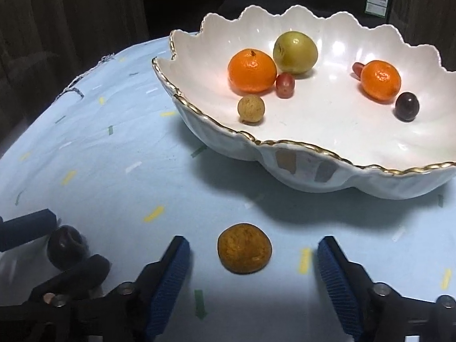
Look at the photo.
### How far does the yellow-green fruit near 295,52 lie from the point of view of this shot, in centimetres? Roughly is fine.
22 cm.

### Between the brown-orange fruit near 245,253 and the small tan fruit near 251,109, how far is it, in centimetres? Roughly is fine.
11 cm.

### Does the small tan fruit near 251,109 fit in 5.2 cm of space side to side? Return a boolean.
True

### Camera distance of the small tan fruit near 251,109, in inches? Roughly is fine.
7 in.

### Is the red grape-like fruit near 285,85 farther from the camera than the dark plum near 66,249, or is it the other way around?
The red grape-like fruit.

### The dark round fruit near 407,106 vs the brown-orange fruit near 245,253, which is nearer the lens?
The brown-orange fruit.

